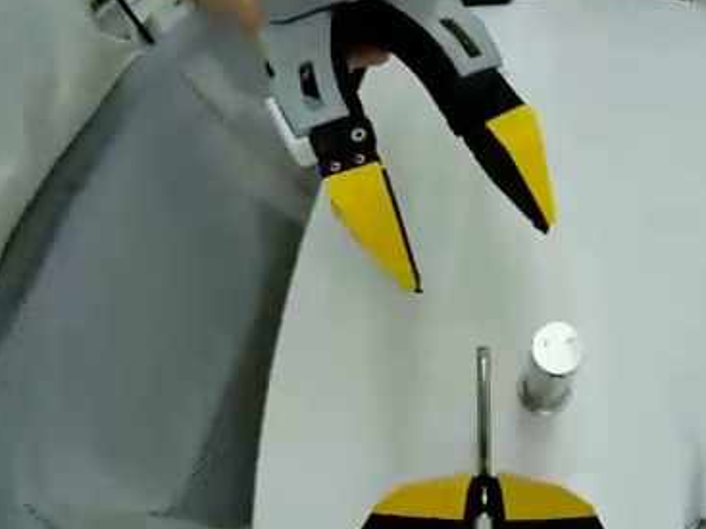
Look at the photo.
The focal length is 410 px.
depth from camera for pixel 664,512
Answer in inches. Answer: around 4.7 inches
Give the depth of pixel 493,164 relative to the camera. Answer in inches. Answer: around 5.8 inches
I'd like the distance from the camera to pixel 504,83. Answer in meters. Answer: around 0.140 meters
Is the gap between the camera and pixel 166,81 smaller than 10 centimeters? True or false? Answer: false
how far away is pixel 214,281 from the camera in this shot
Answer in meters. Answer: around 0.290 meters
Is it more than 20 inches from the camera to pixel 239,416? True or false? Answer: false
